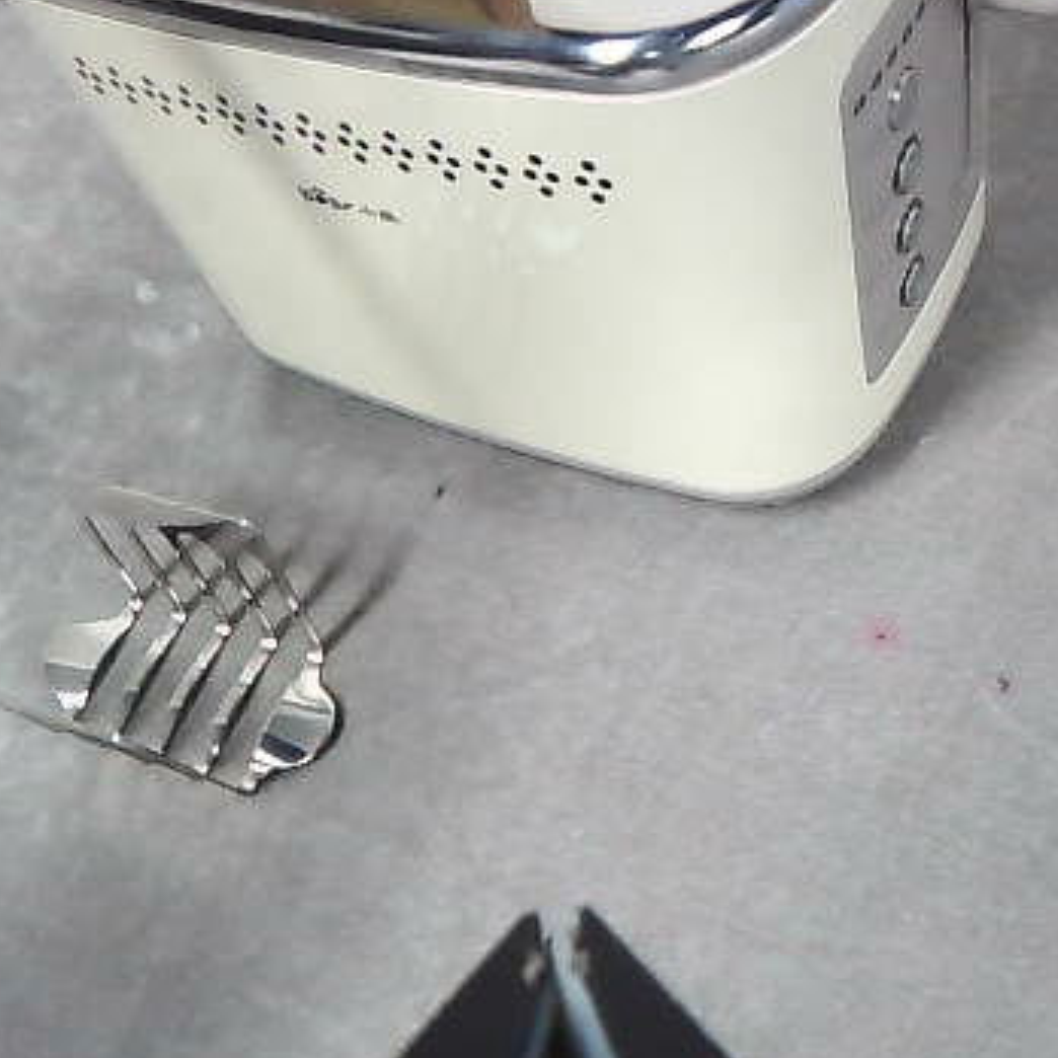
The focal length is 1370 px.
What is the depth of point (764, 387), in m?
0.366
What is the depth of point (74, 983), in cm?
42.1
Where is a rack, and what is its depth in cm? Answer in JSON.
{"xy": [196, 643], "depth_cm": 46.3}
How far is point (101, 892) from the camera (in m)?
0.432
